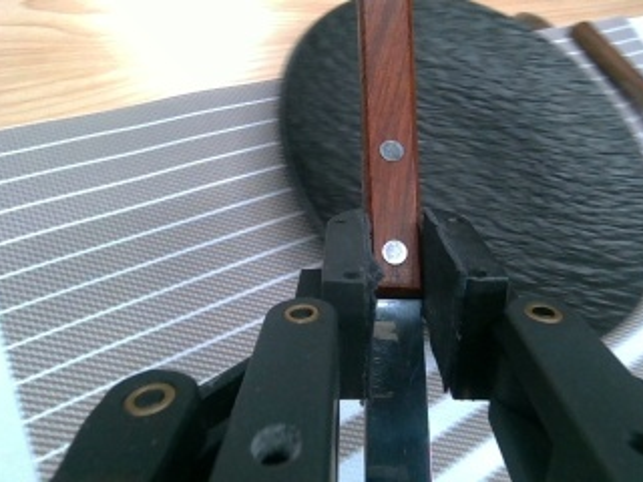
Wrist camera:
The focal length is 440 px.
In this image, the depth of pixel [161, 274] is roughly 0.174 m.
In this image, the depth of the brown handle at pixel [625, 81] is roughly 0.289 m.
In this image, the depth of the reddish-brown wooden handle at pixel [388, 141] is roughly 0.101 m.
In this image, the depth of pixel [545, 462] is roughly 0.060 m.
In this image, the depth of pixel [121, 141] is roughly 0.193 m.
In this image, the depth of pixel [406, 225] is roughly 0.096 m.
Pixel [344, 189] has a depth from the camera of 0.189 m.
